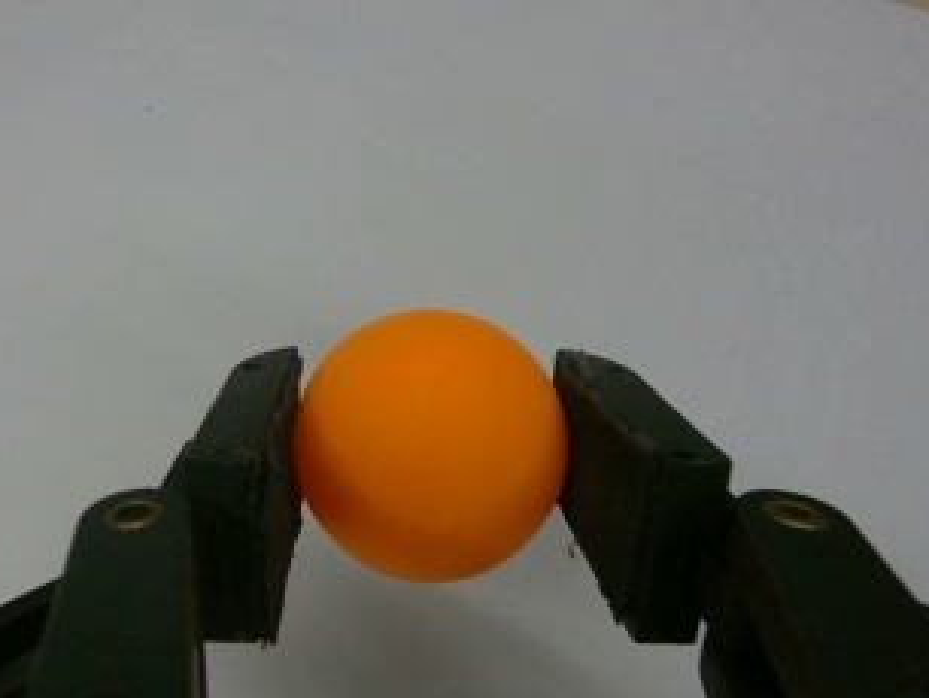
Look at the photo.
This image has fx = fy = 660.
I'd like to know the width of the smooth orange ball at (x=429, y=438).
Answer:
3.4cm
